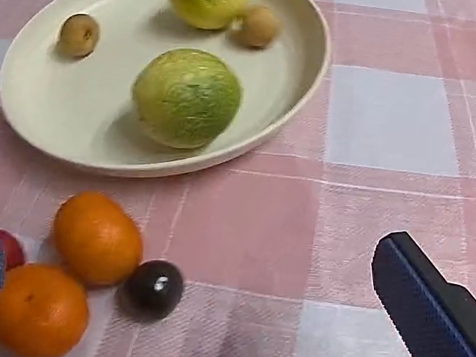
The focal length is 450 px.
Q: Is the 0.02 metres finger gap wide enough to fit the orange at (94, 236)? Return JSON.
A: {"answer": false}
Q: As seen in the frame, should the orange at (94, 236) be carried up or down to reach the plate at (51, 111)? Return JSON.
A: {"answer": "up"}
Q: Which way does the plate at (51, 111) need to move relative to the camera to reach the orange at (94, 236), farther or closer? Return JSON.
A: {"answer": "closer"}
